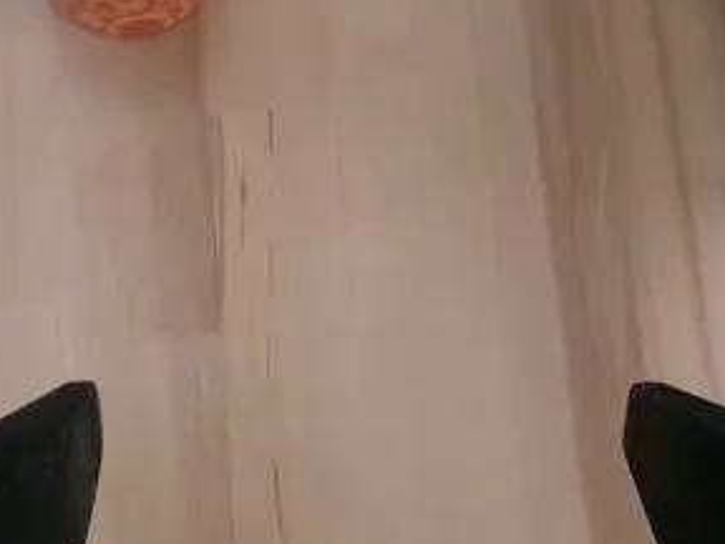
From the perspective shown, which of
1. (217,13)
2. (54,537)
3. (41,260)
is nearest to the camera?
(54,537)

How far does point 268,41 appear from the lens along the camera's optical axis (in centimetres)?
27.9

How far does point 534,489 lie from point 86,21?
0.211 metres

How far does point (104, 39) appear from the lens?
0.885 ft

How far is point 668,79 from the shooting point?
0.989 ft

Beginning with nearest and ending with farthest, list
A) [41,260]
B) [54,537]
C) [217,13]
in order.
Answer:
[54,537] < [41,260] < [217,13]

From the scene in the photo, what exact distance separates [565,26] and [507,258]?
9.0cm

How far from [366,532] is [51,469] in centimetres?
18.2

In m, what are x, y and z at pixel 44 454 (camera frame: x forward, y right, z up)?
(0.083, -0.033, -0.019)

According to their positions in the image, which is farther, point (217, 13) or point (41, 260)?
point (217, 13)

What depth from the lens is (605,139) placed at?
0.960 feet

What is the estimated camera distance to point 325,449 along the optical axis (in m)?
0.255

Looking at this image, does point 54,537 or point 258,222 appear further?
point 258,222

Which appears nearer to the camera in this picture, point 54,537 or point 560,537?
point 54,537

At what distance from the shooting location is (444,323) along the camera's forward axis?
270mm

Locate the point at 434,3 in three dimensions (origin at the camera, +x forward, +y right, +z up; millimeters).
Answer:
(292, 25, 95)

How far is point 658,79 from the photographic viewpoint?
0.301 m

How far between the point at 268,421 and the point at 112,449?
0.049 metres

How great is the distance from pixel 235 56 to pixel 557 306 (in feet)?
0.452

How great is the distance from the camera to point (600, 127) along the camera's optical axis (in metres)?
0.293

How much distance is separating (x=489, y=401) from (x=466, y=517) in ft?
0.122

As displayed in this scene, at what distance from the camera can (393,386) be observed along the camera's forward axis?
26.3cm

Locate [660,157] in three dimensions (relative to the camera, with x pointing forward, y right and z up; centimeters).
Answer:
(29.5, 10.4, 4.0)
